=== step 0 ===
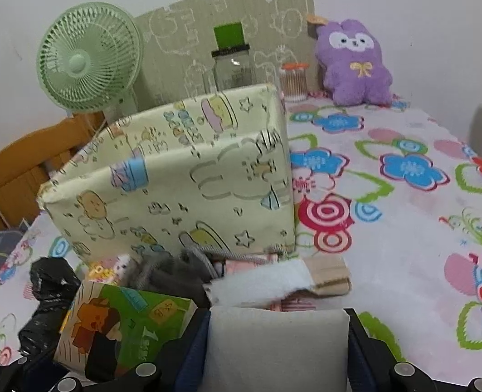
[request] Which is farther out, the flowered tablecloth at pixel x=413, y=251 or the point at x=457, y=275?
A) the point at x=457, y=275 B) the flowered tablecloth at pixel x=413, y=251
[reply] B)
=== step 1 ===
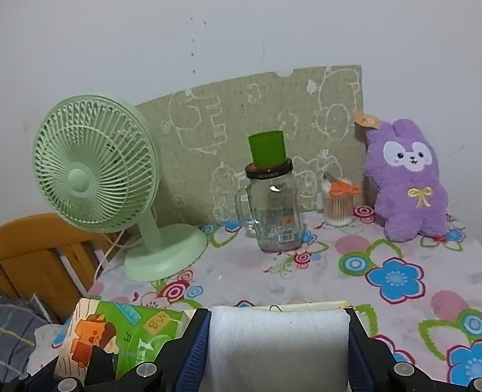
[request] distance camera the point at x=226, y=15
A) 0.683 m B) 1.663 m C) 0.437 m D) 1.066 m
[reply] C)
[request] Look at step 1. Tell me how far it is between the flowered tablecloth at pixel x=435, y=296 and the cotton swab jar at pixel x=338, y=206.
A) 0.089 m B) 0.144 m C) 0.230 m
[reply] C)
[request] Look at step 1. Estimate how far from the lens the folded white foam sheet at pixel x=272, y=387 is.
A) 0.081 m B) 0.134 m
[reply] A)
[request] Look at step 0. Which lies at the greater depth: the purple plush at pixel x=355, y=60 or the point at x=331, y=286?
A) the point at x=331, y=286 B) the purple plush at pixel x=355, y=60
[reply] B)
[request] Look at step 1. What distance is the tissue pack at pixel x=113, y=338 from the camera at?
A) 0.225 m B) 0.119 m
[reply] B)
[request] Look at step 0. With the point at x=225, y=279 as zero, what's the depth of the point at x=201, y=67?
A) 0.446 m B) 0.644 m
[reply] A)
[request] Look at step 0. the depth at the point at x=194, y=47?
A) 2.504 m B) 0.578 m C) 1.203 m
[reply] B)
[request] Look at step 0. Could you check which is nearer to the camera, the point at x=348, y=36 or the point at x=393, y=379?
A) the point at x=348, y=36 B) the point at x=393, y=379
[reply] B)
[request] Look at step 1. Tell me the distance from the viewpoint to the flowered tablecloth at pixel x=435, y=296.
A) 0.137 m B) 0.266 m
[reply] B)
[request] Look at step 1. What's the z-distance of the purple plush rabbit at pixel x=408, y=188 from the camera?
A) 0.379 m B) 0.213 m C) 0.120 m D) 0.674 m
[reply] A)
